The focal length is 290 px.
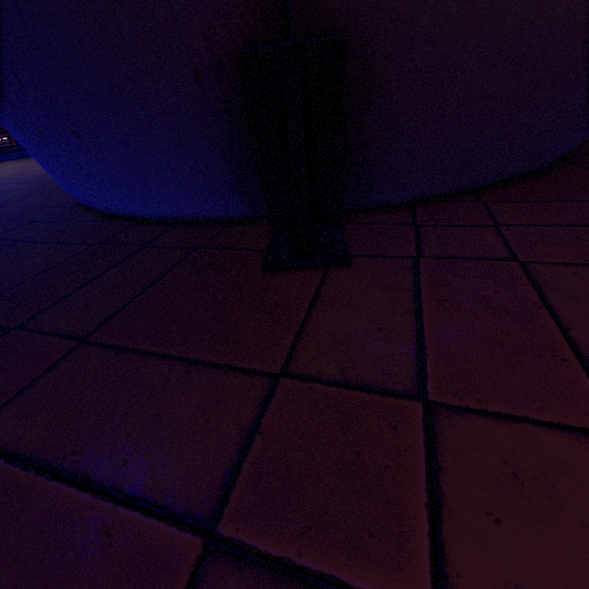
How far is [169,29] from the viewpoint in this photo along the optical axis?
1386 millimetres

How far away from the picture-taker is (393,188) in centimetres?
201

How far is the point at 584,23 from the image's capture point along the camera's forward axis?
1536 mm

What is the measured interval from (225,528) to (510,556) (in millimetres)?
559

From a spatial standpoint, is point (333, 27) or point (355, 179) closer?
point (333, 27)

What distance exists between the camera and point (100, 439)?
0.85 metres

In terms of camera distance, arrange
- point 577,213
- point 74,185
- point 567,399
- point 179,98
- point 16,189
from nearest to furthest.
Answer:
point 567,399
point 179,98
point 577,213
point 74,185
point 16,189

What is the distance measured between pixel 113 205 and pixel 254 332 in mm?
2204

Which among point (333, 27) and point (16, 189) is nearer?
point (333, 27)

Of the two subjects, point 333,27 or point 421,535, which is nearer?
point 421,535

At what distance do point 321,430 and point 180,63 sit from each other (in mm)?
1778

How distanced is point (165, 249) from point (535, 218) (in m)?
2.30

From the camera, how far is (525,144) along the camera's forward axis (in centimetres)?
204

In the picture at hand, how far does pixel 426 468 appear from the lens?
0.69 metres

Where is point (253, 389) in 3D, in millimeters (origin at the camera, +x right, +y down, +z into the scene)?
(-130, 302, 934)

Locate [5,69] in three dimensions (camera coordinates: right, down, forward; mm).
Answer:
(-1805, -1404, 1837)

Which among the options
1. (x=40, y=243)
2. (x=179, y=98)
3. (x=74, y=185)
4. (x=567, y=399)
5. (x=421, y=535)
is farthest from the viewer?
(x=74, y=185)

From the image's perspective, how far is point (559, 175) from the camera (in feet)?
7.75

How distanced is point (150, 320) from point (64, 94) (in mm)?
1555

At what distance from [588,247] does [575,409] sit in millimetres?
1082

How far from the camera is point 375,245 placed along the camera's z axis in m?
1.68

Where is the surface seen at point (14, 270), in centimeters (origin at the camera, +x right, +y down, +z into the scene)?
(-186, -16, 195)

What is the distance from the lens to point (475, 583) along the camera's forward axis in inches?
20.8
